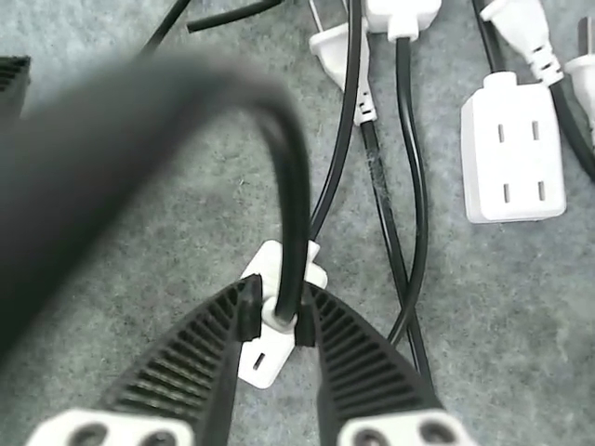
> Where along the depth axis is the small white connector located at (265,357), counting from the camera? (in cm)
16.2 cm
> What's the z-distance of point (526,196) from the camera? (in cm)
15.4 cm
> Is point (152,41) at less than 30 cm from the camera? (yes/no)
yes
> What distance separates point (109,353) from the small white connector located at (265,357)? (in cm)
7.2 cm
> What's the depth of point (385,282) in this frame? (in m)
0.182 m
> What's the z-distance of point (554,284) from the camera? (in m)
0.172 m
